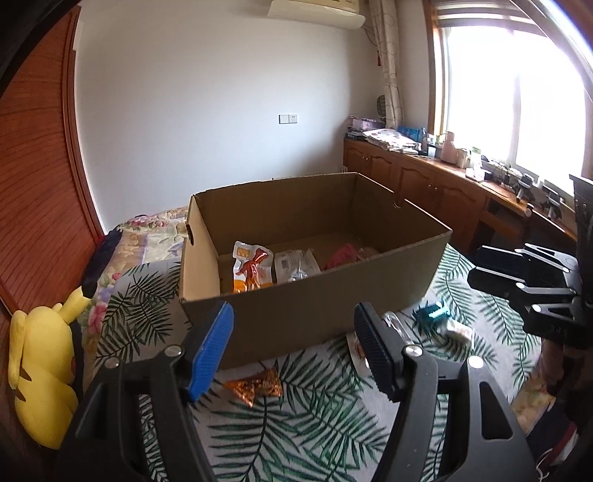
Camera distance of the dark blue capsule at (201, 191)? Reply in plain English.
This photo doesn't show any dark blue capsule.
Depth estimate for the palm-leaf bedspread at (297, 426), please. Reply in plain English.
Estimated at 17.0 cm.
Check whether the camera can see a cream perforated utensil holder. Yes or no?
No.
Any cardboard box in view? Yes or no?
Yes.
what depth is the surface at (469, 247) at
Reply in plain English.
Approximately 108.7 cm.
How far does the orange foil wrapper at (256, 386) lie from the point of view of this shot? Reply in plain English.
Close to 19.3 cm.
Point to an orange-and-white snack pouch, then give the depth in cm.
(250, 269), 34.1 cm
